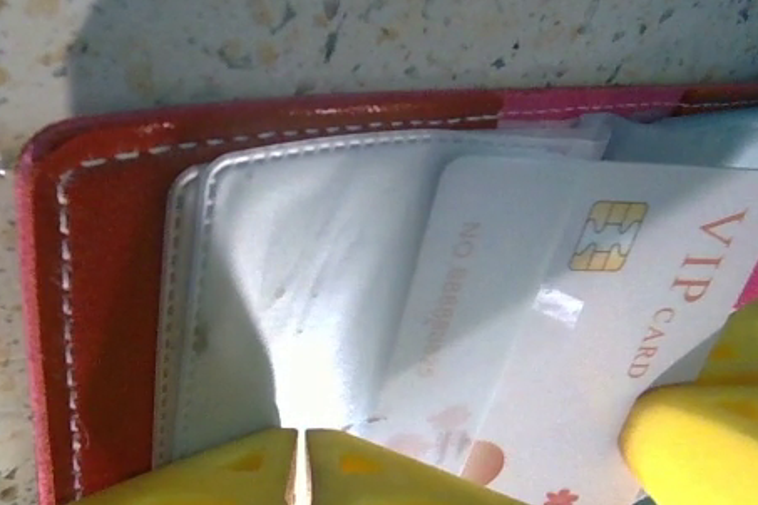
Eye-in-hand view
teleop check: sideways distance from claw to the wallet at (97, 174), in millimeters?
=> 18mm left.
